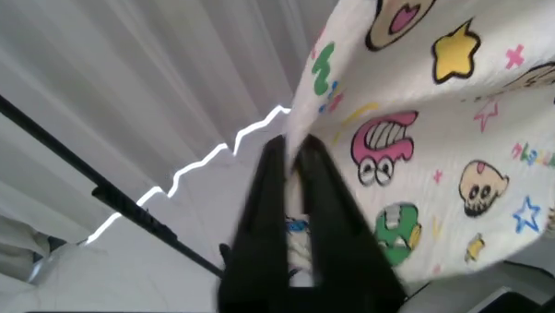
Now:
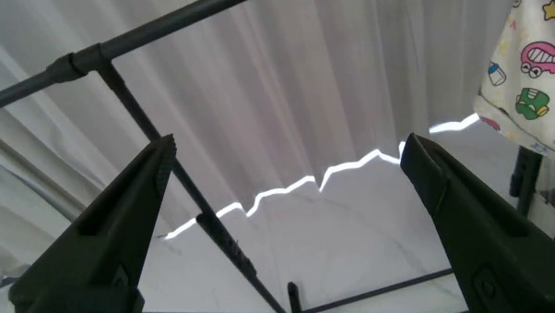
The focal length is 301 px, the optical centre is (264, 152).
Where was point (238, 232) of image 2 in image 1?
[160, 212]
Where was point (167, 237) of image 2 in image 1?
[88, 241]
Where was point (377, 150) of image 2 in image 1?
[279, 105]
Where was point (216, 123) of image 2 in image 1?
[109, 108]
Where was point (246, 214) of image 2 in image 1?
[167, 195]
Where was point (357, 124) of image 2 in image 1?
[254, 84]
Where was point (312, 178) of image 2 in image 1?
[225, 145]
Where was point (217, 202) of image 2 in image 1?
[135, 192]
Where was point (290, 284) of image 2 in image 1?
[222, 246]
